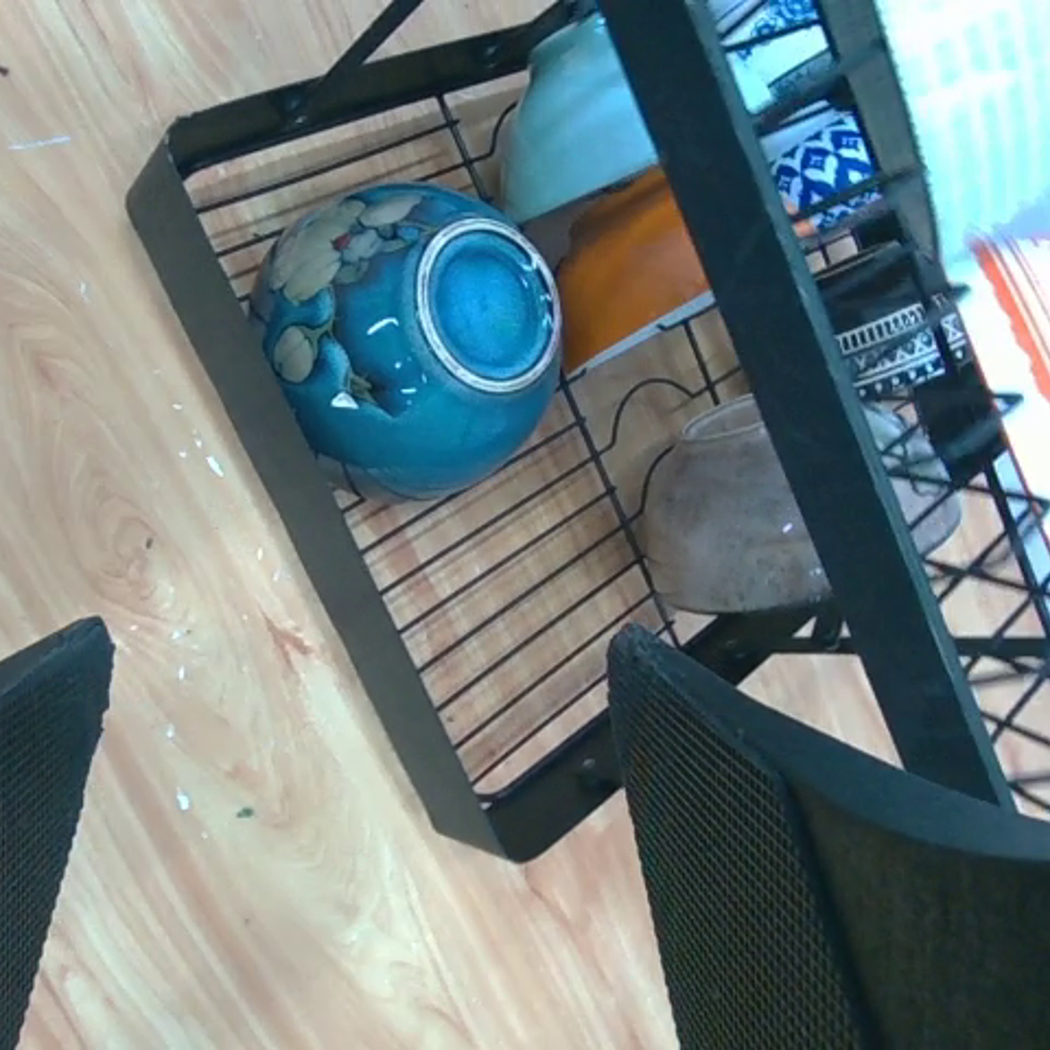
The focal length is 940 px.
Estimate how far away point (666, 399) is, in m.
0.473
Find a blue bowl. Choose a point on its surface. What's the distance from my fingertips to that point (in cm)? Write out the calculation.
Where the fingertips would meet: pixel (356, 643), depth ≈ 14.9 cm
Blue bowl: pixel (405, 289), depth ≈ 30.5 cm
Forward = object depth - fingertip depth = 30.5 - 14.9 = 15.6 cm
Right of the fingertips ≈ 1.0 cm
Down from the fingertips ≈ -9.4 cm
Distance = √(forward² + right² + down²) = √(15.6² + 1.0² + (-9.4)²) = 18.2 cm
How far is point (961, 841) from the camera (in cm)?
6.6
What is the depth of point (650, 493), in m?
0.418
